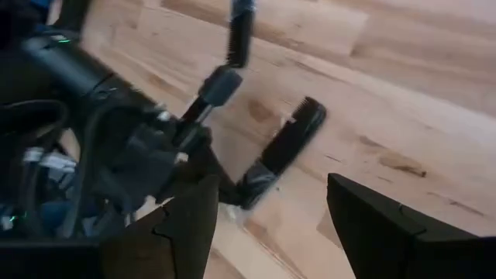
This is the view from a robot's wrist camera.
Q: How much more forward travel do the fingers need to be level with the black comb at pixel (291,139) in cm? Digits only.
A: 11.8
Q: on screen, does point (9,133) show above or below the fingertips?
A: above
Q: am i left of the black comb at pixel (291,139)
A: yes
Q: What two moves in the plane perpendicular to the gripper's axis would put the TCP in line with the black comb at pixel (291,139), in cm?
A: 2.5 to the right and 2.4 down
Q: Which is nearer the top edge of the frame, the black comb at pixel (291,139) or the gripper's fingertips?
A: the black comb at pixel (291,139)
